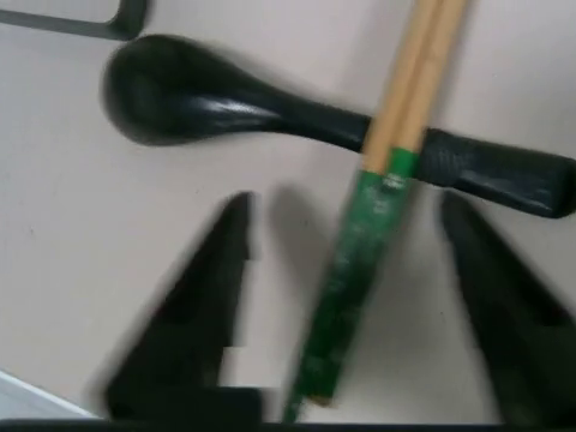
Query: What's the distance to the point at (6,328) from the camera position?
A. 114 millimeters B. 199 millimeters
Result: B. 199 millimeters
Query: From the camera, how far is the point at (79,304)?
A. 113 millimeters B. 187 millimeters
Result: B. 187 millimeters
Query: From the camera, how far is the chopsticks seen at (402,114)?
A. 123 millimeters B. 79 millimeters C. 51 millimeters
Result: A. 123 millimeters
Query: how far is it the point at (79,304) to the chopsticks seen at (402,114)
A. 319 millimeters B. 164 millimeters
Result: B. 164 millimeters
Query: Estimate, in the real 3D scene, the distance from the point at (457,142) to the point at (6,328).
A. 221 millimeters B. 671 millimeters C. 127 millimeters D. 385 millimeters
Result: A. 221 millimeters
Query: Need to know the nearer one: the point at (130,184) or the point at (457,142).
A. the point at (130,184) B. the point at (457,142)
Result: B. the point at (457,142)
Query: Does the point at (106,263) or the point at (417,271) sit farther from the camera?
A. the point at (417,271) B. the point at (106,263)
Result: B. the point at (106,263)
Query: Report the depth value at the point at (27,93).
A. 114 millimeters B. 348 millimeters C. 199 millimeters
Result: C. 199 millimeters
